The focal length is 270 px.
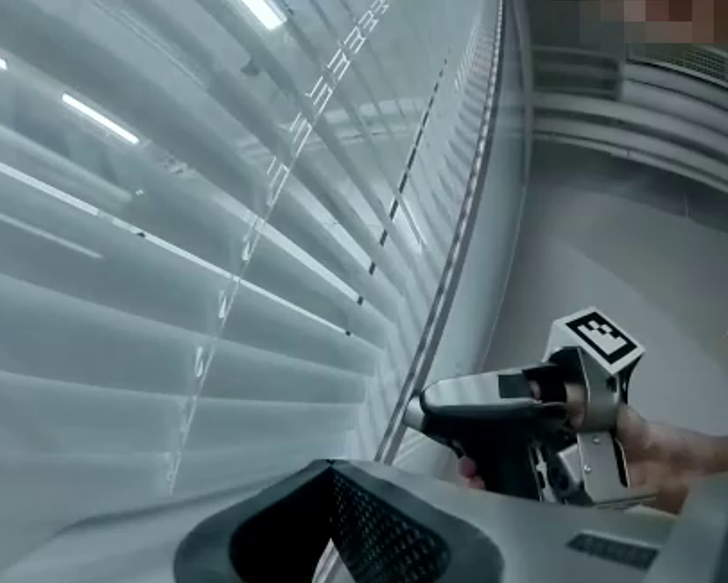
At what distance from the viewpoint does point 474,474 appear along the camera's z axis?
173 mm

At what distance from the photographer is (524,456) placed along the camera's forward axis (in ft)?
0.54

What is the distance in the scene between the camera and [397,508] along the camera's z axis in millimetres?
60

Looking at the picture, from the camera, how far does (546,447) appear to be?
16.9 centimetres

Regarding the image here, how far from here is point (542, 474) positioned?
16.4cm

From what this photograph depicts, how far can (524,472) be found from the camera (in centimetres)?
16.4

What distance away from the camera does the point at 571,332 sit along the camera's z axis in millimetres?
189

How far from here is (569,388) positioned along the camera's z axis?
0.17 metres

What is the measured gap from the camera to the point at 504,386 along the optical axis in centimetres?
17.4
